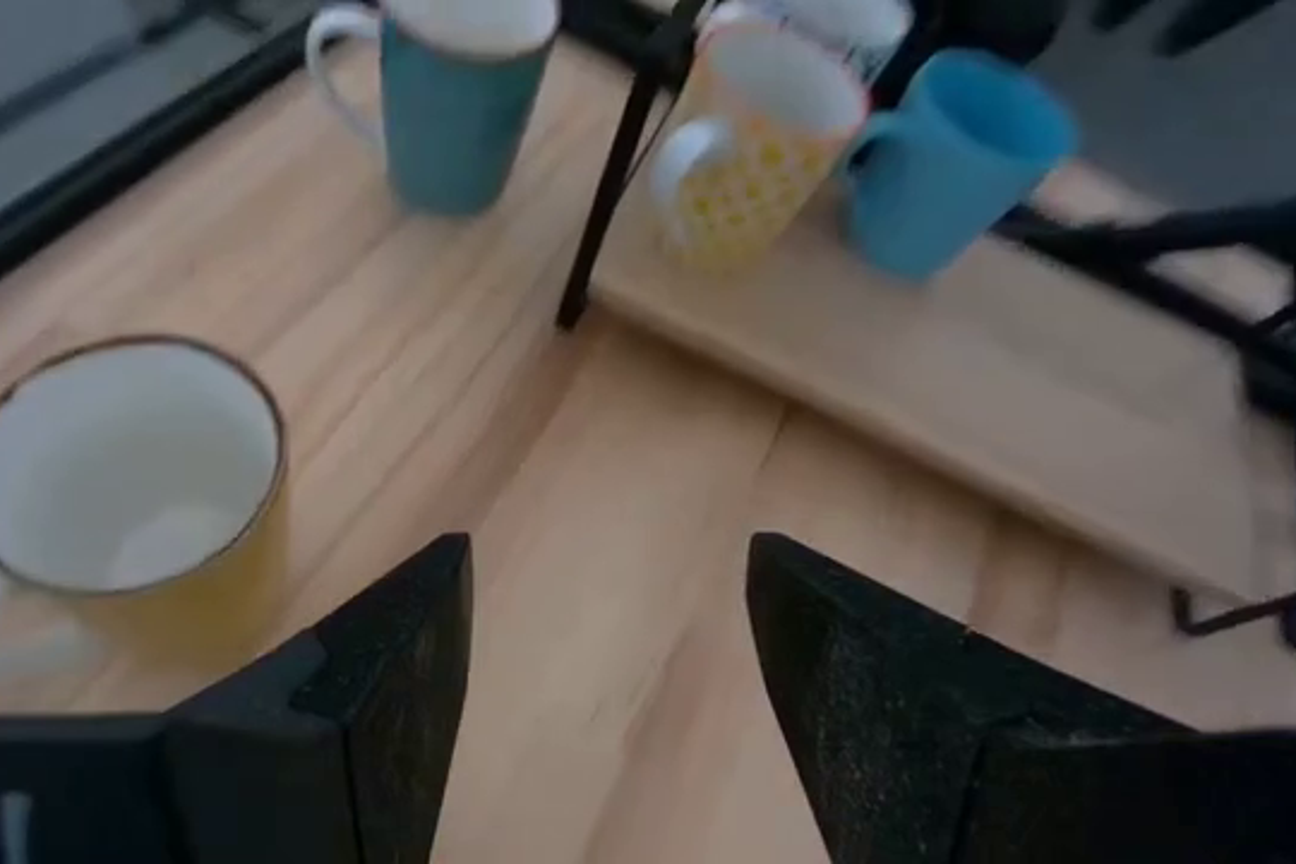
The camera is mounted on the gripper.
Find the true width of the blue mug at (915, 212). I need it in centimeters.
8.5 cm
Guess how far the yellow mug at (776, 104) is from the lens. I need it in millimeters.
383 mm
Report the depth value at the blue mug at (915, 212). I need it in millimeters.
436 mm
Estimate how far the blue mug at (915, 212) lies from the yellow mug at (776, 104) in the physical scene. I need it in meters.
0.115 m
